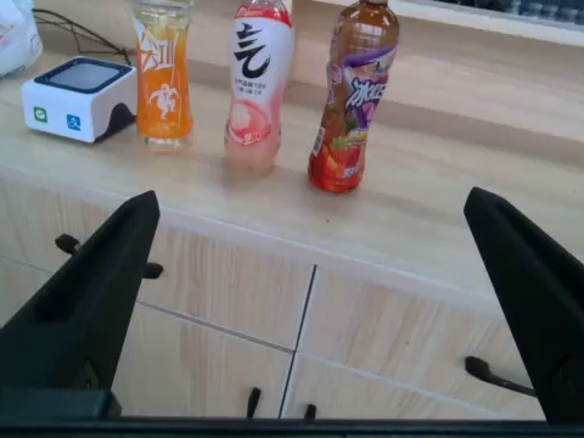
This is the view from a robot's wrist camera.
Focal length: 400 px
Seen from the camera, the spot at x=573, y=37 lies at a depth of 57.4 cm.
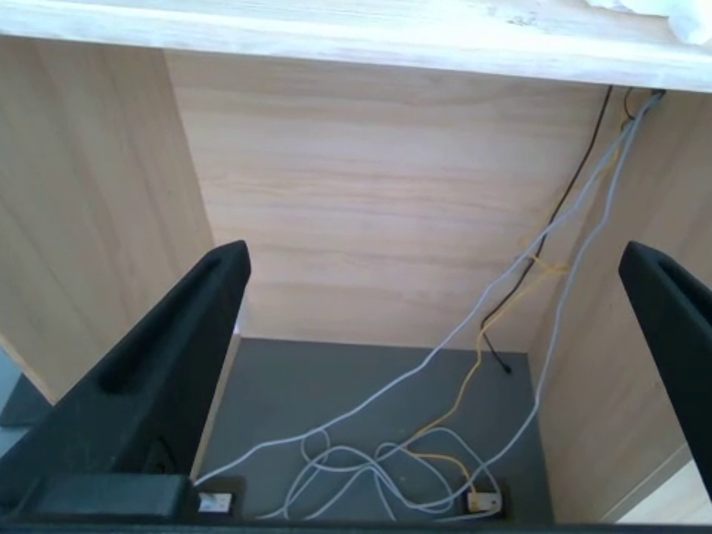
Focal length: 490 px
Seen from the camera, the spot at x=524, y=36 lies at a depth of 23.9 cm.
